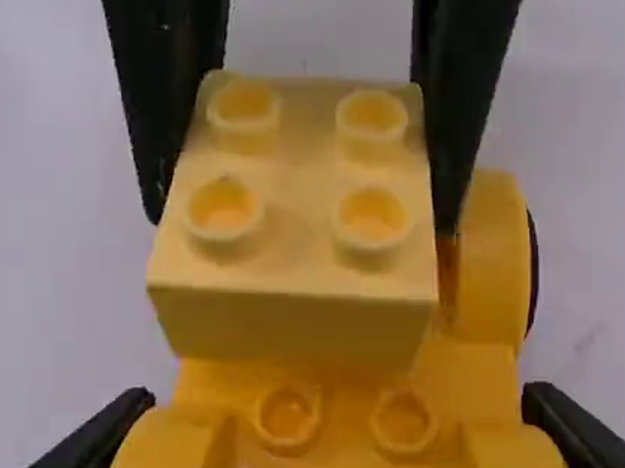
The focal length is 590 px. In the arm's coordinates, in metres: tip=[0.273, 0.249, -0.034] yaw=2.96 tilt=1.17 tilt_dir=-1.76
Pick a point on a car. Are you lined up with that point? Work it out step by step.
Car: at (346, 401)
Where the gripper would land, going straight down: (342, 419)
Gap right in the image: about 0.000 m
Gap up in the image: about -0.002 m
Image right, in the arm's axes = (cos(yaw), sin(yaw)) = (cos(2.96), sin(2.96)) = (-0.984, 0.181)
Image up, in the arm's axes = (-sin(yaw), cos(yaw)) = (-0.181, -0.984)
Move = gap right * image right + gap up * image up = 0.000 * (-0.984, 0.181) + (-0.002) * (-0.181, -0.984) = (0.000, 0.002) m
Goal = tip + move = (0.273, 0.249) + (0.000, 0.002) = (0.273, 0.251) m
Length of the move = sqrt(0.000^2 + 0.002^2) = 0.002 m
Lined up (within 0.02 m)? 0.002 < 0.02, so yes
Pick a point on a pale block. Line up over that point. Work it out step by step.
Pale block: at (301, 175)
Where the gripper would land, going straight down: (342, 419)
Gap right in the image: about -0.006 m
Gap up in the image: about 0.016 m
Image right, in the arm's axes = (cos(yaw), sin(yaw)) = (cos(2.96), sin(2.96)) = (-0.984, 0.181)
Image up, in the arm's axes = (-sin(yaw), cos(yaw)) = (-0.181, -0.984)
Move = gap right * image right + gap up * image up = -0.006 * (-0.984, 0.181) + 0.016 * (-0.181, -0.984) = (0.003, -0.017) m
Goal = tip + move = (0.273, 0.249) + (0.003, -0.017) = (0.276, 0.232) m
Length of the move = sqrt(0.003^2 + (-0.017)^2) = 0.017 m
Lined up before moving (within 0.02 m)? 0.017 < 0.02, so yes
